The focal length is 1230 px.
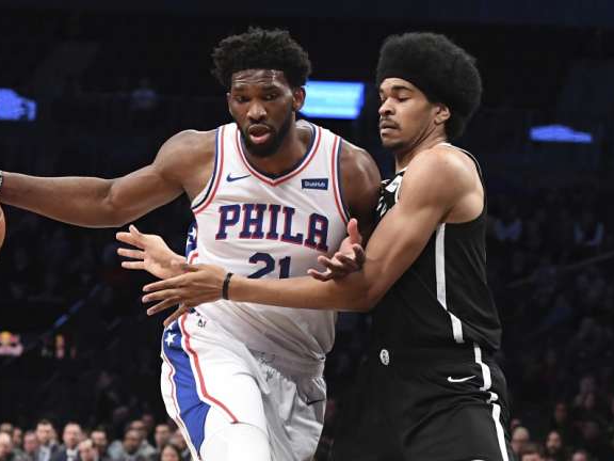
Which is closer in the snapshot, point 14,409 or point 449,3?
point 14,409

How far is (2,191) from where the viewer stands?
522cm

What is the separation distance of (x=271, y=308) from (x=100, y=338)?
12122mm

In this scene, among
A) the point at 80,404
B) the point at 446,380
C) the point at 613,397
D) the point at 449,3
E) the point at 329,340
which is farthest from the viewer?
the point at 449,3

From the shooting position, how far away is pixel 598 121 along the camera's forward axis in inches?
739

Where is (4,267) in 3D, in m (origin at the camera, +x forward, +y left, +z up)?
(18.57, 4.60, -0.56)

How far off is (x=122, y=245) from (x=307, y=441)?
507 inches

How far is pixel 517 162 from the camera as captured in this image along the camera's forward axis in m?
18.5

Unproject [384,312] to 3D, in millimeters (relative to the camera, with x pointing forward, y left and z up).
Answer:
(4440, -279, -295)

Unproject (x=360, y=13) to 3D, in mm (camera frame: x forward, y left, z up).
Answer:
(20724, -909, 3663)

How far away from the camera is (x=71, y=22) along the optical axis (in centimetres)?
2502

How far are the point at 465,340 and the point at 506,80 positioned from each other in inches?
757

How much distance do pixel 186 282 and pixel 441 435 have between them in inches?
40.9

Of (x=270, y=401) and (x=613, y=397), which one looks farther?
(x=613, y=397)

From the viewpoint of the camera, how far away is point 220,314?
16.1 ft

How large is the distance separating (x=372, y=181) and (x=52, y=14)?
21207mm

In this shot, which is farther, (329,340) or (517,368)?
(517,368)

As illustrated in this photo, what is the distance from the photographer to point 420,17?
68.6 feet

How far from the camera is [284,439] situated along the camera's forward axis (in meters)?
4.84

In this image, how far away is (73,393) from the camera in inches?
642

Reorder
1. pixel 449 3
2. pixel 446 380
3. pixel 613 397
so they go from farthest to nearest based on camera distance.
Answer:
pixel 449 3 → pixel 613 397 → pixel 446 380

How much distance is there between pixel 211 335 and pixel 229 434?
0.56 m

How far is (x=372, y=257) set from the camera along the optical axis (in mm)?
4251
